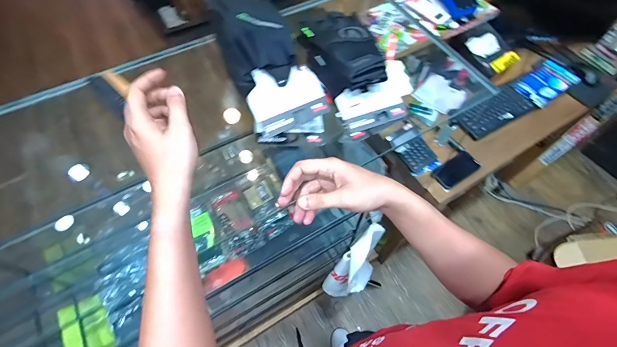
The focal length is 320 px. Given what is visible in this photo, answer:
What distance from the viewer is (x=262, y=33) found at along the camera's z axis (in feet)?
1.563

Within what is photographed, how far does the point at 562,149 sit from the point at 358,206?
1476 millimetres

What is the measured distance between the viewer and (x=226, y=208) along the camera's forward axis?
0.988 meters

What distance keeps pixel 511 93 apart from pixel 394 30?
50.2 centimetres

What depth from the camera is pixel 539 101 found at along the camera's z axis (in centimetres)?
106.6

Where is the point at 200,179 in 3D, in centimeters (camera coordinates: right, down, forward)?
(-36.6, 1.9, 110.0)

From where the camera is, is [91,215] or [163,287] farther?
[91,215]

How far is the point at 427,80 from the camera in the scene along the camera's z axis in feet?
3.686

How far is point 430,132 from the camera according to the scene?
3.333 feet

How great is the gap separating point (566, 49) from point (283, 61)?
1279 mm

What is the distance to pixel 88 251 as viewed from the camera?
1.037m

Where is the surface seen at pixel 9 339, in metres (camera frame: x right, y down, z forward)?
(-0.940, 0.521, 1.044)

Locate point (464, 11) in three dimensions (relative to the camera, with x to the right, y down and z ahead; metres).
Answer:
(0.451, -0.467, 0.916)

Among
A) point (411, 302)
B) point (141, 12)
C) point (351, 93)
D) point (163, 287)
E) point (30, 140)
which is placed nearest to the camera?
point (163, 287)

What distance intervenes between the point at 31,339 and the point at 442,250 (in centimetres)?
127.4

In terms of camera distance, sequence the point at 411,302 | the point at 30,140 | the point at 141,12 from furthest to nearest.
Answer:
1. the point at 141,12
2. the point at 30,140
3. the point at 411,302

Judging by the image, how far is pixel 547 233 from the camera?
5.254 ft

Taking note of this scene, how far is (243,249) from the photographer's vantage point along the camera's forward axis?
96.9cm

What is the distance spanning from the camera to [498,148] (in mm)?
999

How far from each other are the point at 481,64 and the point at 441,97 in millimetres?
152

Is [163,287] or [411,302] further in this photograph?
[411,302]

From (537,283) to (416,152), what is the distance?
669 mm

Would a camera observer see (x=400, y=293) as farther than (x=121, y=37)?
No
